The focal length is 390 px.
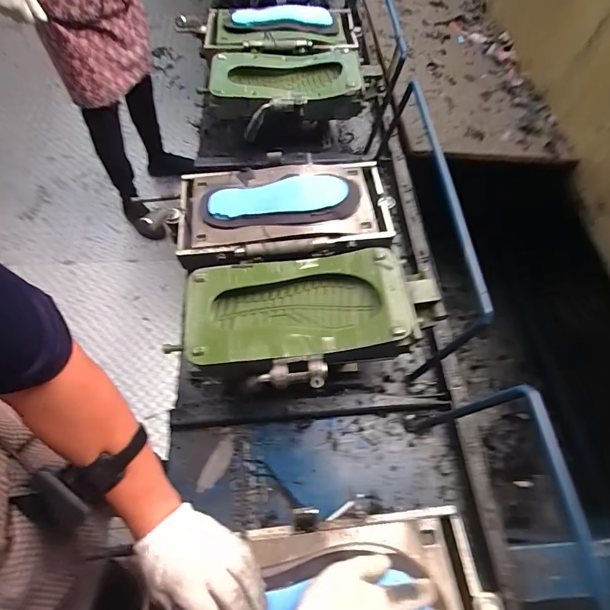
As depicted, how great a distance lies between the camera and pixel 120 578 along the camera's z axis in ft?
3.516

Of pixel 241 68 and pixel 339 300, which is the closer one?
pixel 339 300

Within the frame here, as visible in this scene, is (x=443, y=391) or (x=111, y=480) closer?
(x=111, y=480)

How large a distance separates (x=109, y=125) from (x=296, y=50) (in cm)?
92.9

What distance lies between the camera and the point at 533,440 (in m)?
1.330

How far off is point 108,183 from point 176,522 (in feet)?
6.441

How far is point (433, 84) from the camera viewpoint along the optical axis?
3.870 ft

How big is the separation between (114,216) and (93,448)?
175.6 cm

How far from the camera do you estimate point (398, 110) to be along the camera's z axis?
0.845 metres

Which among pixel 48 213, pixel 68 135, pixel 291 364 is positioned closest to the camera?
pixel 291 364

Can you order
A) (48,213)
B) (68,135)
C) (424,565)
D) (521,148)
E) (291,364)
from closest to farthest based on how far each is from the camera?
(424,565)
(291,364)
(521,148)
(48,213)
(68,135)

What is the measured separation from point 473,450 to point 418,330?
265 mm

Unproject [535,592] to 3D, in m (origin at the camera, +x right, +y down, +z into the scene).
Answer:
(0.392, 0.488, 0.665)

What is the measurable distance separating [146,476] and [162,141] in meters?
1.885

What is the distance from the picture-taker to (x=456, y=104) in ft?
3.752

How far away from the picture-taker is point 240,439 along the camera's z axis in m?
0.675

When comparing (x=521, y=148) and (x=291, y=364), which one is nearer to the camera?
(x=291, y=364)

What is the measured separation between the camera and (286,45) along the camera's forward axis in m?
0.982

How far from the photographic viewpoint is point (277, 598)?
415 mm

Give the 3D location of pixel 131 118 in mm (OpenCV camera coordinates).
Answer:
(-862, -926, 1946)

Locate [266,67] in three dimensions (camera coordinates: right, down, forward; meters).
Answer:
(-0.093, -0.570, 0.939)

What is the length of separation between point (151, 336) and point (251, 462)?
40.99 inches

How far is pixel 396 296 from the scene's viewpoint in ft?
1.973
